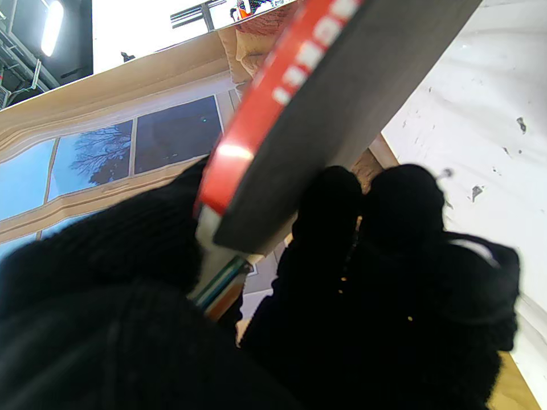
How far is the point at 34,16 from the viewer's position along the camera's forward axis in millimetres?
3052

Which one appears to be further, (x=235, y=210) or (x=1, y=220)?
(x=1, y=220)

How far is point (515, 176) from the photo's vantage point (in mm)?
267

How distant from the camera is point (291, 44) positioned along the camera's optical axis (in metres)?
0.06

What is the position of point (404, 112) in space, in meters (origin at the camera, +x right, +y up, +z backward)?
(0.163, 0.116, -0.405)

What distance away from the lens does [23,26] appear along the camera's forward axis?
2.93 m

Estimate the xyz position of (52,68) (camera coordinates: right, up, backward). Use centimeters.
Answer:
(-246.5, 152.8, -328.0)

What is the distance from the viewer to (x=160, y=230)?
6.6 cm

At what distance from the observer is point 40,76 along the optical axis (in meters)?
3.01

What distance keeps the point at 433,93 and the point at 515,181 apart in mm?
122

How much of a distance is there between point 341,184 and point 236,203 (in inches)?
1.75

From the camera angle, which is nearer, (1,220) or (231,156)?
(231,156)

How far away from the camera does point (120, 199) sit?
63.0 cm

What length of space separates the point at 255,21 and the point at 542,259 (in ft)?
2.89

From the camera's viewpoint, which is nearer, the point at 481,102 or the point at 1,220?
the point at 481,102

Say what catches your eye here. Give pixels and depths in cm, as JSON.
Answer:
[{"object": "bat", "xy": [285, 85], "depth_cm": 6.5}]

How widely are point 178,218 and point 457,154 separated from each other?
1.112 ft

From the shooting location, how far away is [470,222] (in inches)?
13.62
